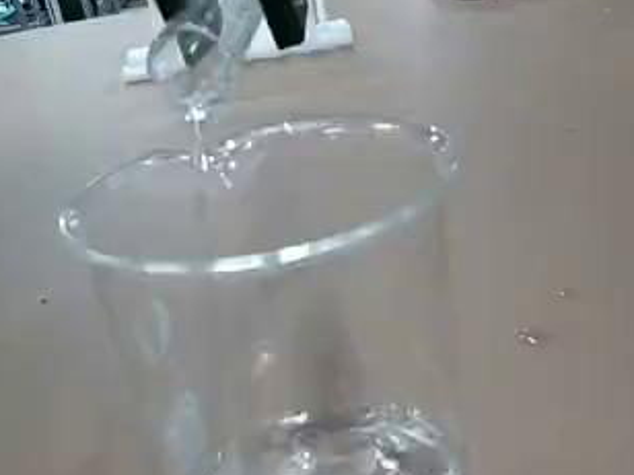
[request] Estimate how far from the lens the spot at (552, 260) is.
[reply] Roughly 31 cm from the viewpoint.
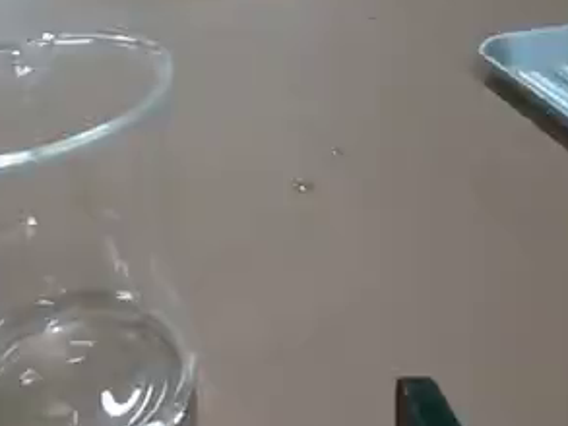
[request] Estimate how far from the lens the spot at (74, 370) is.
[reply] Roughly 22 cm from the viewpoint.
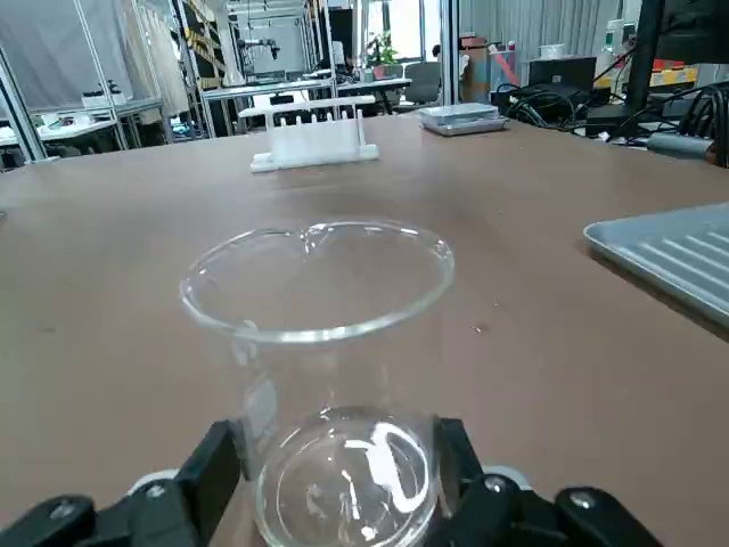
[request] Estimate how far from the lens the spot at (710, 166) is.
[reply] Roughly 53 cm from the viewpoint.
